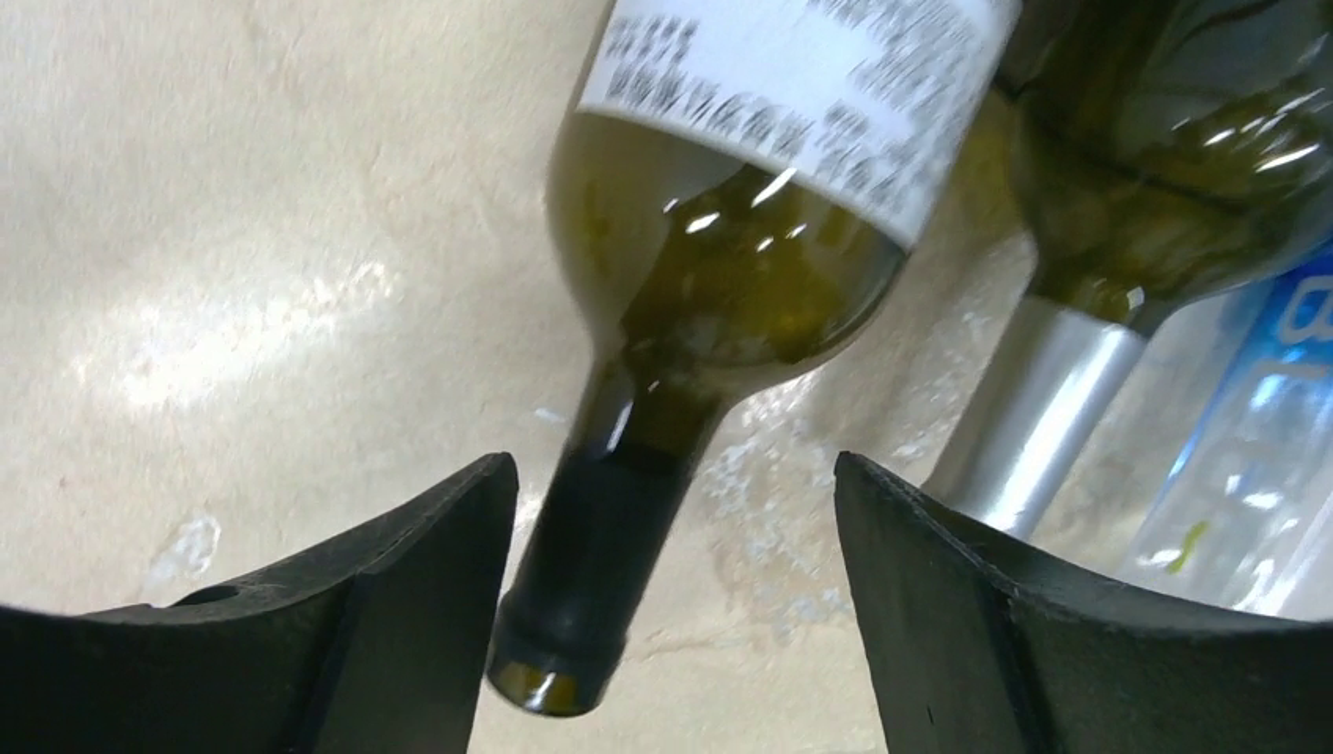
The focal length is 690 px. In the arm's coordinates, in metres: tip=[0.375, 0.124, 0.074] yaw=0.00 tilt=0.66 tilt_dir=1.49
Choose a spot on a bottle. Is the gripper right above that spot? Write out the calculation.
Bottle: at (771, 117)
Where the gripper would land: (670, 507)
Offset right in the picture ≈ 0.013 m
Offset up in the picture ≈ 0.073 m
Picture right, in the arm's axes = (cos(yaw), sin(yaw)) = (cos(0.00), sin(0.00)) = (1.000, 0.000)
Picture up, in the arm's axes = (-sin(yaw), cos(yaw)) = (0.000, 1.000)
Move = offset right · picture right + offset up · picture up = 0.013 · (1.000, 0.000) + 0.073 · (0.000, 1.000) = (0.013, 0.073) m
New position = tip + move = (0.375, 0.124) + (0.013, 0.073) = (0.388, 0.197) m
Distance to move = √(0.013² + 0.073²) = 0.074 m
Lined up (within 0.02 m)? 0.074 ≥ 0.02, so no
